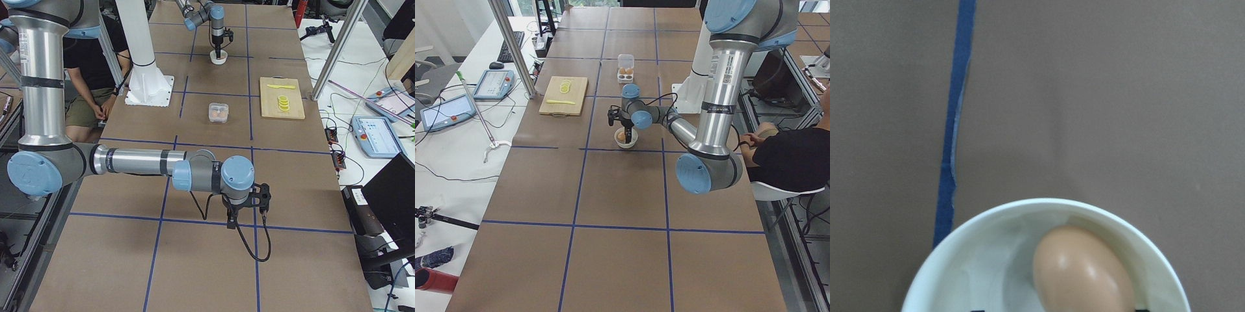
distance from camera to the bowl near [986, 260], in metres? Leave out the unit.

0.157

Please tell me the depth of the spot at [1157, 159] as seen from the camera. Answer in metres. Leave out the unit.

0.172

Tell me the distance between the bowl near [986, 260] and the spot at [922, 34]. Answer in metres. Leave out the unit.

0.130

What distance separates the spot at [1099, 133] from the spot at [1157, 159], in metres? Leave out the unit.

0.036

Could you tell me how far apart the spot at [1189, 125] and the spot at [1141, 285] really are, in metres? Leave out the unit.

0.092

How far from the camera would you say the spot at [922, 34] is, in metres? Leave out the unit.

0.172

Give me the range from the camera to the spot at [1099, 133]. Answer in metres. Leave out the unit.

0.172

